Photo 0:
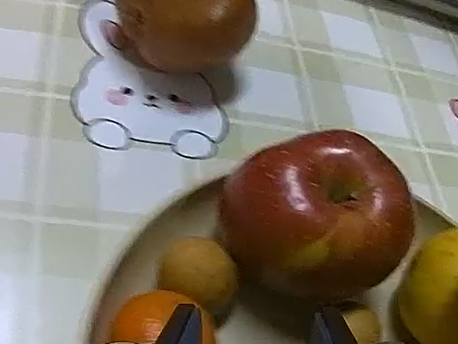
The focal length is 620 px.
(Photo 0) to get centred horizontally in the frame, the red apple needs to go left.
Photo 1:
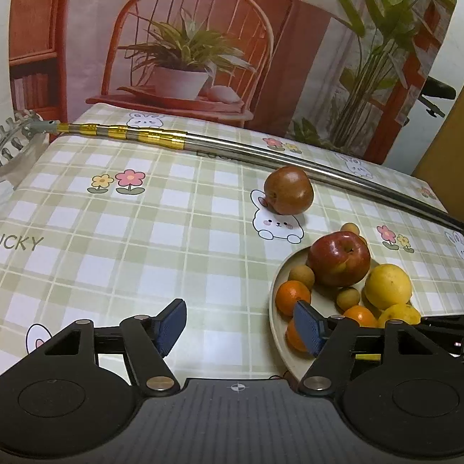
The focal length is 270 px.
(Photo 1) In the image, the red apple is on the right.
